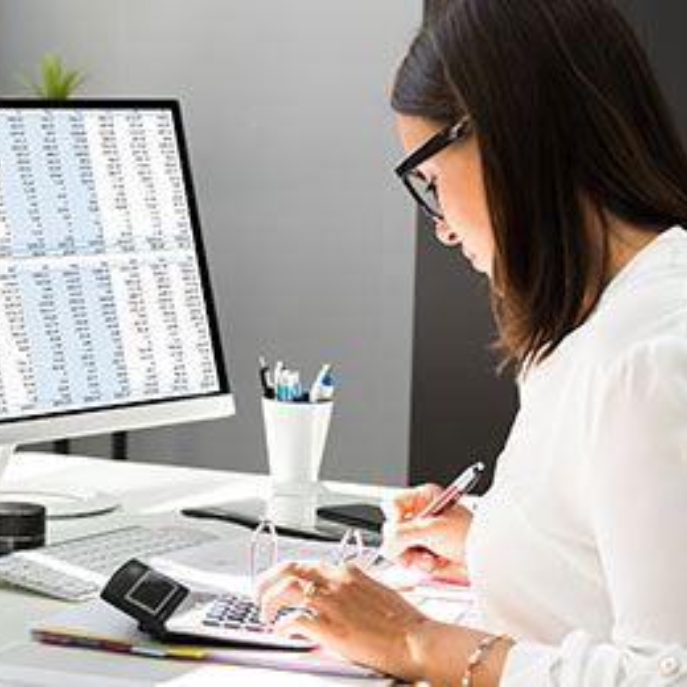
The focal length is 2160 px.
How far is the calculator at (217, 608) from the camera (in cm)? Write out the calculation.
Opposite edges: (108, 578), (315, 647)
Actual size ≈ 17.7 cm
Apparent size = √((315 - 108)² + (647 - 578)²) = 218 px
Distance = focal length · actual size / apparent size = 2160 · 17.7 / 218 = 175.4 cm
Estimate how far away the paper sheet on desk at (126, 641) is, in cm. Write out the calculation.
Opposite edges: (28, 634), (389, 680)
Actual size ≈ 29.1 cm
Apparent size = √((389 - 28)² + (680 - 634)²) = 364 px
Distance = focal length · actual size / apparent size = 2160 · 29.1 / 364 = 172.7 cm
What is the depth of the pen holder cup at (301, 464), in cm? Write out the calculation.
Opposite edges: (297, 401), (292, 527)
Actual size ≈ 13.9 cm
Apparent size = √((297 - 292)² + (527 - 401)²) = 126 px
Distance = focal length · actual size / apparent size = 2160 · 13.9 / 126 = 238.3 cm
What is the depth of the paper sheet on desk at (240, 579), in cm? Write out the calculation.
Opposite edges: (139, 559), (473, 598)
Actual size ≈ 31.1 cm
Apparent size = √((473 - 139)² + (598 - 559)²) = 336 px
Distance = focal length · actual size / apparent size = 2160 · 31.1 / 336 = 199.9 cm
